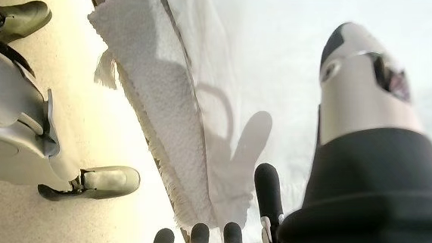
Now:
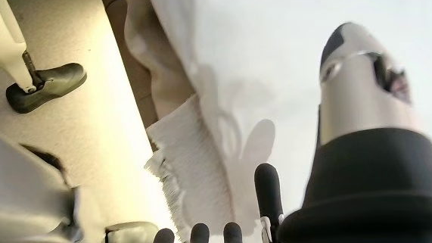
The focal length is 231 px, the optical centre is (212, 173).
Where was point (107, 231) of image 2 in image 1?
[83, 171]
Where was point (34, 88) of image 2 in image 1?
out of view
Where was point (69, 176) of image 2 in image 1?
hidden
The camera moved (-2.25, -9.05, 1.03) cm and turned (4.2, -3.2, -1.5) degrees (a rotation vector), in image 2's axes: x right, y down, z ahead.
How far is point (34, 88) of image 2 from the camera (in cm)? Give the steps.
Same point in image 1: out of view, so can't triangulate
Depth by eye ≈ 51.5 cm
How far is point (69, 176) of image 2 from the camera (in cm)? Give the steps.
Same point in image 1: hidden, so can't triangulate
Depth by eye ≈ 49.5 cm
